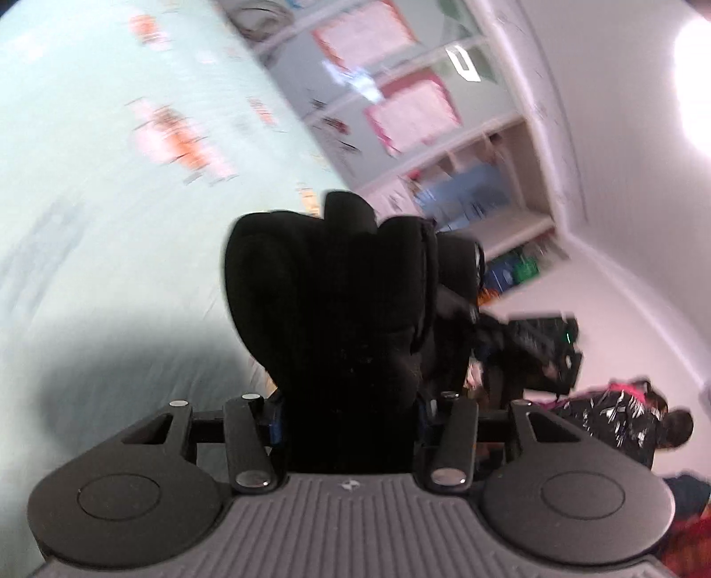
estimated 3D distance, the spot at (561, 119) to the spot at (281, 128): 261.3 centimeters
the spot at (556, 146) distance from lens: 227.9 centimeters
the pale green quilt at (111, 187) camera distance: 21.0 centimeters
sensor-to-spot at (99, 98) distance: 21.4 centimeters
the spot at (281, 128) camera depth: 90.3 centimeters
